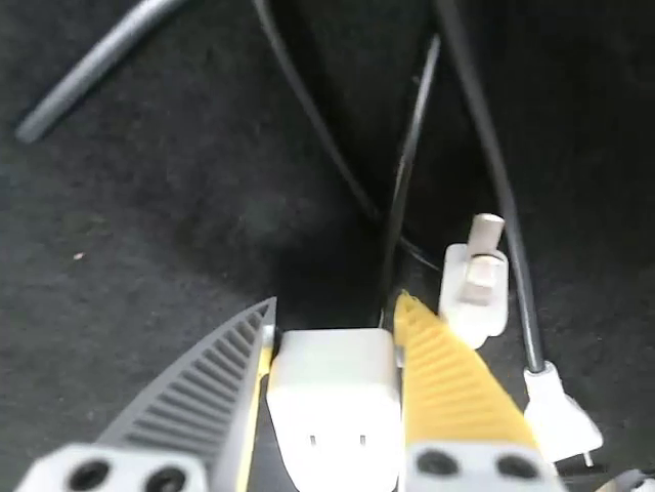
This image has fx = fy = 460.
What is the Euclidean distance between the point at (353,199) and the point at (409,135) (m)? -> 0.020 m
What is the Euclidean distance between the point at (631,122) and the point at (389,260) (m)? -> 0.066 m
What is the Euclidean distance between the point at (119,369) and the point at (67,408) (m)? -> 0.023 m
